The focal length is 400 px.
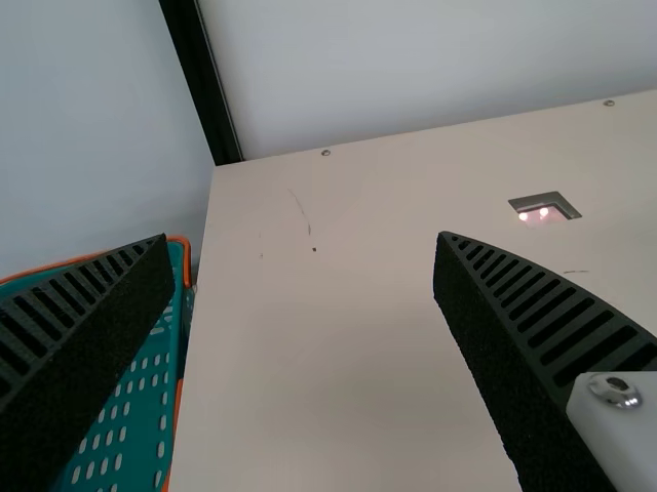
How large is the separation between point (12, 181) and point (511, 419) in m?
0.751

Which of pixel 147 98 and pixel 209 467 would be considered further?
pixel 147 98

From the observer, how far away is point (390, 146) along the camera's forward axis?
23.08 inches

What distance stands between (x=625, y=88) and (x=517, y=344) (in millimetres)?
779

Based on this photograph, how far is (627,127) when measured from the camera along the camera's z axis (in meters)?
0.550

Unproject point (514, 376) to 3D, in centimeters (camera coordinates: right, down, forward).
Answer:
(3.8, 2.8, 8.1)

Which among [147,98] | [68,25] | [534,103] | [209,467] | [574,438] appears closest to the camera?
[574,438]

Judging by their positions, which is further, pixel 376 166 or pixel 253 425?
pixel 376 166

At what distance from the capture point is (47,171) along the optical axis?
60.6cm

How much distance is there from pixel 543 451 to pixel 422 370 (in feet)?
0.852

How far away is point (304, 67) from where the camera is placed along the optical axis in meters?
0.565

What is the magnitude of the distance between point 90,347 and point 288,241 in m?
0.366

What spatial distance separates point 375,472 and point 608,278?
275 millimetres

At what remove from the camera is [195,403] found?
32.1 centimetres

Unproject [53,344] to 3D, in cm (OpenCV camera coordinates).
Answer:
(-5.5, 2.1, 7.9)

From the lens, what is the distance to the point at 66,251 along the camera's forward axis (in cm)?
70.5

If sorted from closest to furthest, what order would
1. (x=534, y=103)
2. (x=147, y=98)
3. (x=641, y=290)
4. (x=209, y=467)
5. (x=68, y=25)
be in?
1. (x=209, y=467)
2. (x=641, y=290)
3. (x=68, y=25)
4. (x=147, y=98)
5. (x=534, y=103)

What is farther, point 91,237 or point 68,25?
point 91,237

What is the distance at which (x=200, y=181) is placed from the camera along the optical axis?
0.661 metres

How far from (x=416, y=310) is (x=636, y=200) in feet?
0.962

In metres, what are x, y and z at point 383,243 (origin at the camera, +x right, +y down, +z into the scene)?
(0.059, 0.004, 0.433)

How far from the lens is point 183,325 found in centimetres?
41.0

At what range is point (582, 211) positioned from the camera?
43.5 cm
